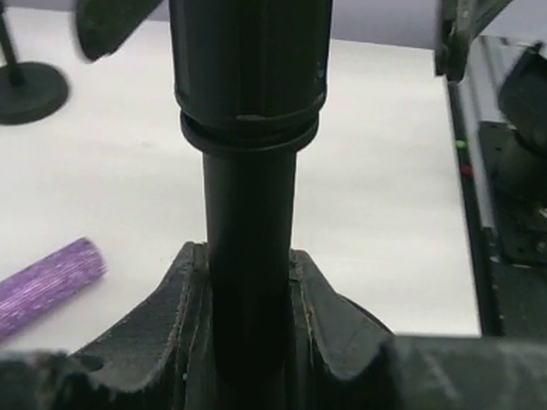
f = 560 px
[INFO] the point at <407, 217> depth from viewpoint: 537 mm
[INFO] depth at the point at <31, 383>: 37 mm
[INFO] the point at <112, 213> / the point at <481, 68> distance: 505 mm
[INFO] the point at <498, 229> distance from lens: 522 mm
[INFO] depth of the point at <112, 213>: 522 mm
